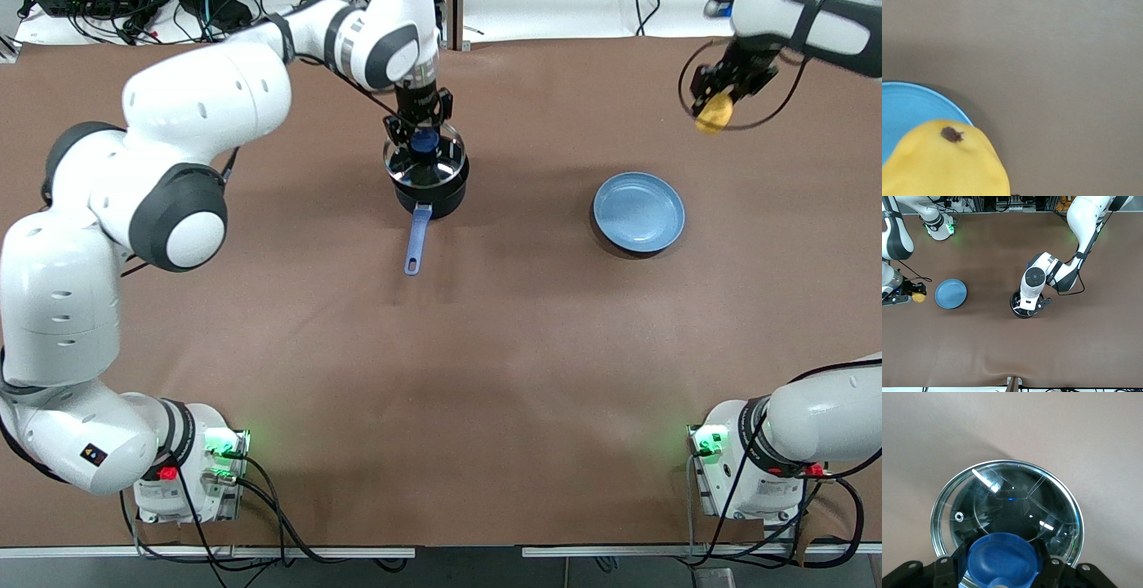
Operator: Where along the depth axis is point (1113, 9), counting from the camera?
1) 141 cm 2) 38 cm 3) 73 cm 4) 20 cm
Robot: 2
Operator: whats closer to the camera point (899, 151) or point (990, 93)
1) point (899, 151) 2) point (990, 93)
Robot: 1
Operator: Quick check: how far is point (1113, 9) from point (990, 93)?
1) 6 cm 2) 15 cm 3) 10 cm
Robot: 2
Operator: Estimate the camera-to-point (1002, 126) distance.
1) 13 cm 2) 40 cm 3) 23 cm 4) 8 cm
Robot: 2
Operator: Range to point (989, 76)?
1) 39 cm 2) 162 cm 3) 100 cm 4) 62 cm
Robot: 1
